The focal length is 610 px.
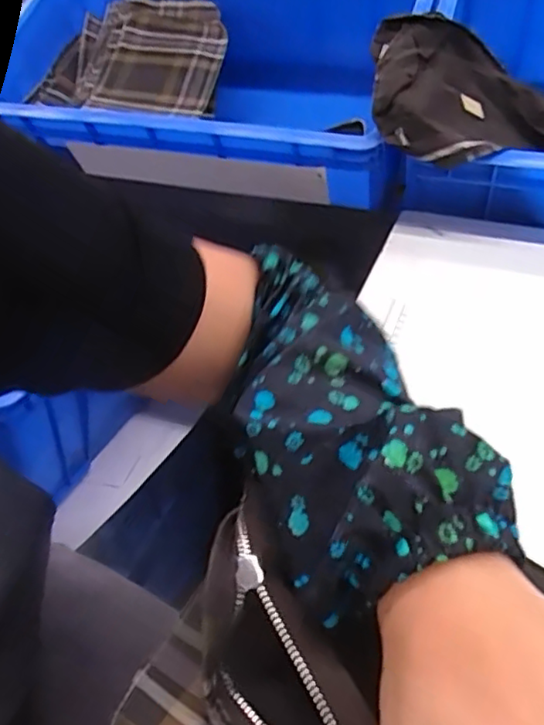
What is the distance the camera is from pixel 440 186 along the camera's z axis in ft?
1.965

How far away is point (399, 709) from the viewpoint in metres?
0.201

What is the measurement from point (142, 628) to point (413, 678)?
28.4 centimetres

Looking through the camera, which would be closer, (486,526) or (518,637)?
(518,637)

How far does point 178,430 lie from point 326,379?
0.608 metres

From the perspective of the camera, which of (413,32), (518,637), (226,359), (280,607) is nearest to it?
(518,637)

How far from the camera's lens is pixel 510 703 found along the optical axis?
0.186 metres

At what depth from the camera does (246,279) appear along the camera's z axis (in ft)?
1.190

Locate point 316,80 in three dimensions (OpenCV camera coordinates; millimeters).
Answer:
(64, -405, 875)

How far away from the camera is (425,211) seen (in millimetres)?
628

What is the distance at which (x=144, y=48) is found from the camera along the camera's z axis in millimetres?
804

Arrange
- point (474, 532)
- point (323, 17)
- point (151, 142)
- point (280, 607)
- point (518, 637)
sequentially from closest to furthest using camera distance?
point (518, 637)
point (474, 532)
point (280, 607)
point (151, 142)
point (323, 17)

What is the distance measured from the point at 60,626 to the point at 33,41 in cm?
73.4

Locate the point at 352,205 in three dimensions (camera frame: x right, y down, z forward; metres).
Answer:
(0.088, -0.171, 0.662)

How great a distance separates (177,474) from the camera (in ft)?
3.163

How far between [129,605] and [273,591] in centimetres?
23.6

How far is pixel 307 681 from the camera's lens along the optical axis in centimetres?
24.0

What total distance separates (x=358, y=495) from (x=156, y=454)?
0.641 meters

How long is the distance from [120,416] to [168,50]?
1.629 feet

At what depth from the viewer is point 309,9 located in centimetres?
82.4

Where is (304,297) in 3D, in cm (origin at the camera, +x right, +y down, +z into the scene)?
(1.9, -3.7, 35.2)

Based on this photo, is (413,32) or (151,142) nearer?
(413,32)

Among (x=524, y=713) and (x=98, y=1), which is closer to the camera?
(x=524, y=713)
